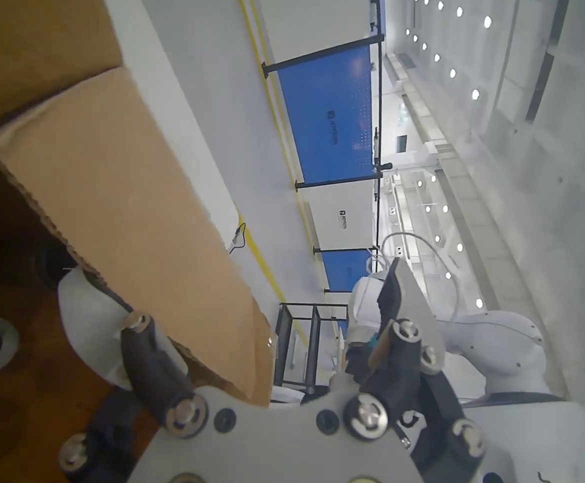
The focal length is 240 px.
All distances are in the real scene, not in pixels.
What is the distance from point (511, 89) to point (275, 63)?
177.82 inches

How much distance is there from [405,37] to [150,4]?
643.8cm

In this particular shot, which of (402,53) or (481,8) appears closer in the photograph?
(481,8)

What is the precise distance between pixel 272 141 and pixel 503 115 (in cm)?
478.5

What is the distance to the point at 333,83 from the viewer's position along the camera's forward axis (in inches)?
97.54

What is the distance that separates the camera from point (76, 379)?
0.691ft

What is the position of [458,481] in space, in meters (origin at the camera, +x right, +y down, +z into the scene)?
(0.042, 0.060, 0.054)

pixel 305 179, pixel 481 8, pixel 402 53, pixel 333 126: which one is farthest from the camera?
pixel 402 53

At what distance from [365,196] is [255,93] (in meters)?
1.91

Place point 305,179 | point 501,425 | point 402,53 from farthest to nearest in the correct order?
point 402,53 → point 305,179 → point 501,425

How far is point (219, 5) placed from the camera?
173.2cm

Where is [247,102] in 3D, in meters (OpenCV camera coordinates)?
(-0.398, -1.235, 2.141)

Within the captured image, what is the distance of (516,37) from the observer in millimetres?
3745

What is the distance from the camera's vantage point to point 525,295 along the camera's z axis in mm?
3966

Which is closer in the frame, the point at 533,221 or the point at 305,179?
the point at 305,179

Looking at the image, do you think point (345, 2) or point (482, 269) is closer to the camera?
point (345, 2)

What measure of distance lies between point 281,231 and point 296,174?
3.271ft

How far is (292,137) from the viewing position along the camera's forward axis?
298.1 cm

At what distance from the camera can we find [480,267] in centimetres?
448.2

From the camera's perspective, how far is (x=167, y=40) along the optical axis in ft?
4.01

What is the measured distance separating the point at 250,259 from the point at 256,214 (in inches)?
16.72

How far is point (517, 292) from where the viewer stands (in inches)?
159.16

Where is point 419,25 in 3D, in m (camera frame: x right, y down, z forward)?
(2.789, -4.718, 5.217)
